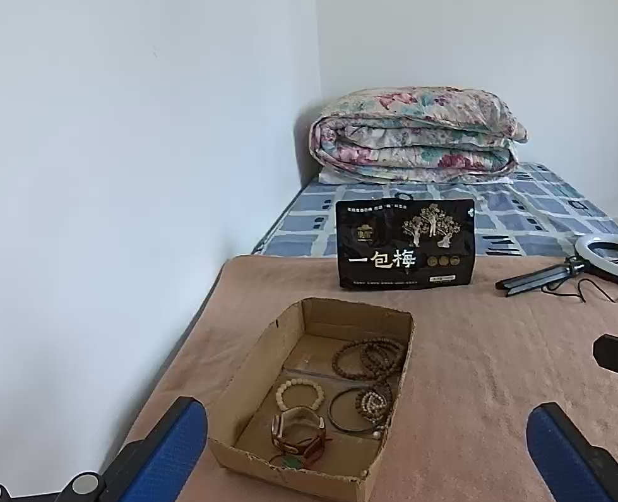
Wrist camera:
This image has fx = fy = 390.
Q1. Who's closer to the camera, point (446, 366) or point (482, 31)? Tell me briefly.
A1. Going with point (446, 366).

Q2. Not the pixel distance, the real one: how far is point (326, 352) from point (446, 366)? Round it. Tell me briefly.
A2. Around 16 cm.

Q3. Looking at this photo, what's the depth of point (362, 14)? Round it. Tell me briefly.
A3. 147 cm.

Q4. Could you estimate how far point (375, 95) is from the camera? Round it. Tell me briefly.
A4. 122 cm, roughly.

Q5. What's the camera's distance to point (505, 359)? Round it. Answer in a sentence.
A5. It's about 45 cm away.

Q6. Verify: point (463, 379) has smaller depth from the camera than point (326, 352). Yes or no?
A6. yes

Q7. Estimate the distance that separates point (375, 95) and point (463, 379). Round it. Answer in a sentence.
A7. That's roughly 104 cm.

